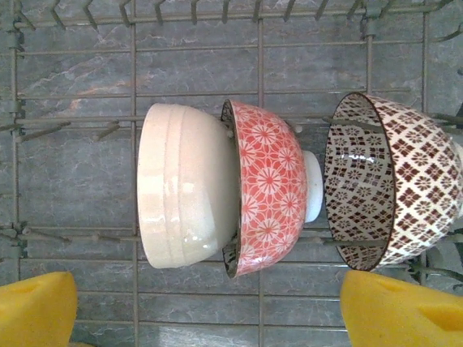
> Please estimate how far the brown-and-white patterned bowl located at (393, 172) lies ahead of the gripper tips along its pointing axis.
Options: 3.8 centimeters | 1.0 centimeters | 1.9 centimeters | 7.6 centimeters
7.6 centimeters
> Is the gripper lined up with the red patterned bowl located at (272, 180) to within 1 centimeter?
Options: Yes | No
No
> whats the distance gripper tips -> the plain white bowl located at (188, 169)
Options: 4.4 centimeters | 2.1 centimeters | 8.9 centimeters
8.9 centimeters
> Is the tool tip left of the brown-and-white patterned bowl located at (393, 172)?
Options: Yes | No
Yes
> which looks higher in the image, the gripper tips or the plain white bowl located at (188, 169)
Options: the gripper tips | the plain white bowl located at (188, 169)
the plain white bowl located at (188, 169)
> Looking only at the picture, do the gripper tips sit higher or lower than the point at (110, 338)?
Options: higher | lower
higher
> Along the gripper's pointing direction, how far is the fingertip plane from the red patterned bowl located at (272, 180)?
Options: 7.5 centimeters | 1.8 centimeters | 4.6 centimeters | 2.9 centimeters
7.5 centimeters
